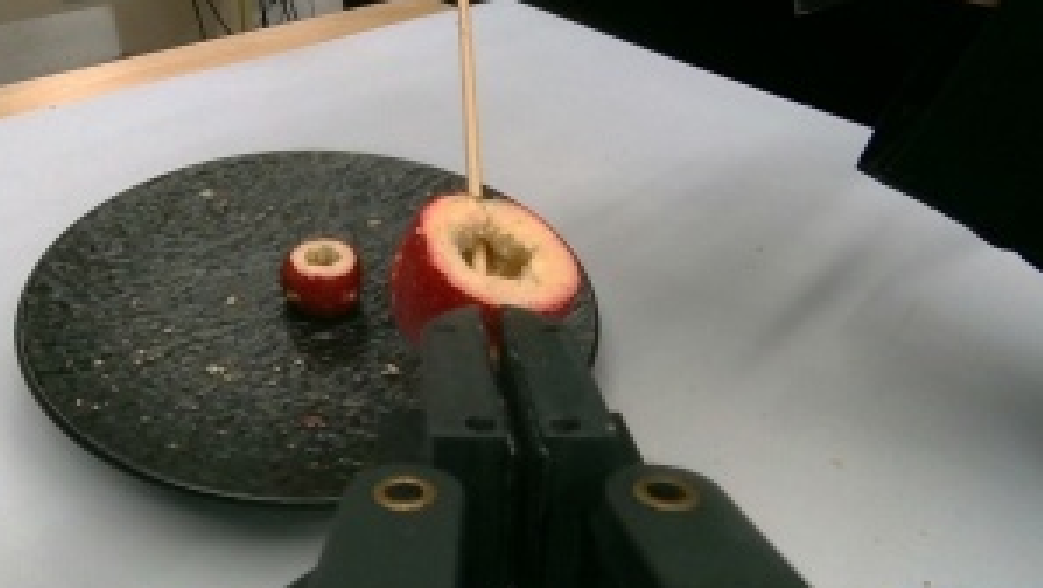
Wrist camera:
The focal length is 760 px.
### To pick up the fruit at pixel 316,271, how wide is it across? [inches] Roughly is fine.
I'd put it at 1 inch.

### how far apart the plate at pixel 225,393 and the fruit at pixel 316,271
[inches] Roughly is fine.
Estimated: 2 inches.

